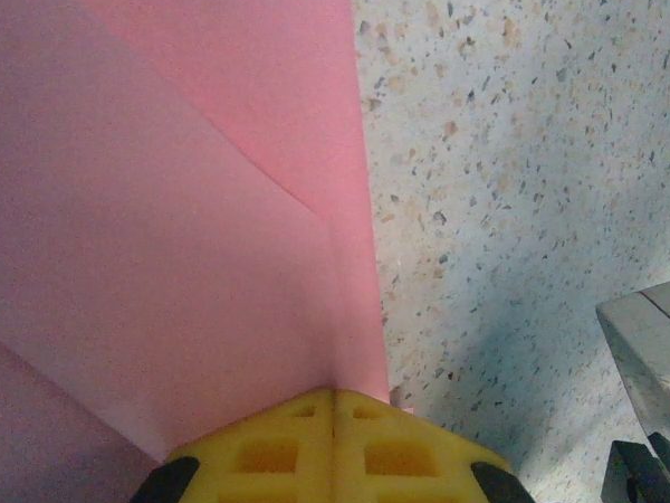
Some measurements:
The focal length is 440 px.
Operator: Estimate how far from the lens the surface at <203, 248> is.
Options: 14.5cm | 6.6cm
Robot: 6.6cm
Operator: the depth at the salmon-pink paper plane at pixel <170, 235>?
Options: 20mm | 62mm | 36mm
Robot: 62mm
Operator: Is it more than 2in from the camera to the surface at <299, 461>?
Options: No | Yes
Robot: Yes
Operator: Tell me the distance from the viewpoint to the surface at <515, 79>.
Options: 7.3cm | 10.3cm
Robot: 10.3cm
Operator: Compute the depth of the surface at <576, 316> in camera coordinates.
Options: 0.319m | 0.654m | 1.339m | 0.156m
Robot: 0.156m
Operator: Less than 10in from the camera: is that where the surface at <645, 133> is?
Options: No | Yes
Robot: Yes
